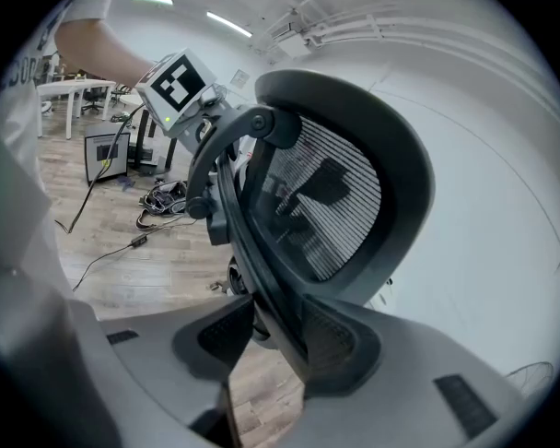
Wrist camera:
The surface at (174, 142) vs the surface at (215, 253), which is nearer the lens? the surface at (215, 253)
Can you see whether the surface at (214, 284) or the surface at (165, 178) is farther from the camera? the surface at (165, 178)
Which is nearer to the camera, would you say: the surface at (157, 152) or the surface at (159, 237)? the surface at (159, 237)
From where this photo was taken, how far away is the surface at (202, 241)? 41.8 in
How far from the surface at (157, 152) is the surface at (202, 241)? 50.6 in
